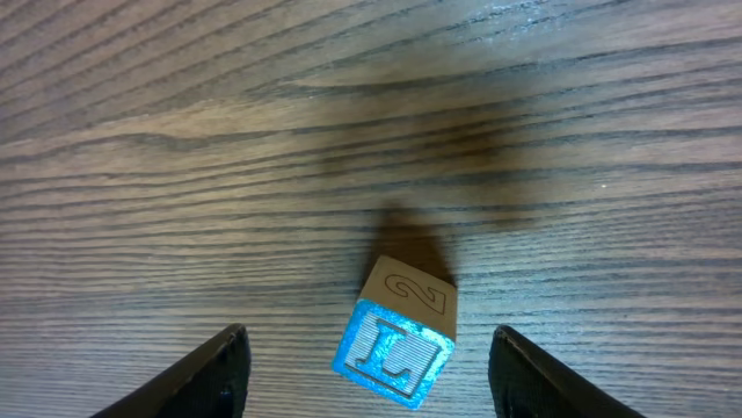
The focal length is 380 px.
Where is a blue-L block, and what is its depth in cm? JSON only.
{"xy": [392, 354], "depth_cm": 10.8}
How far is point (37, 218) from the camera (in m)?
0.170
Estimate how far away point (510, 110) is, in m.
0.111
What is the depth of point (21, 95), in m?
0.152
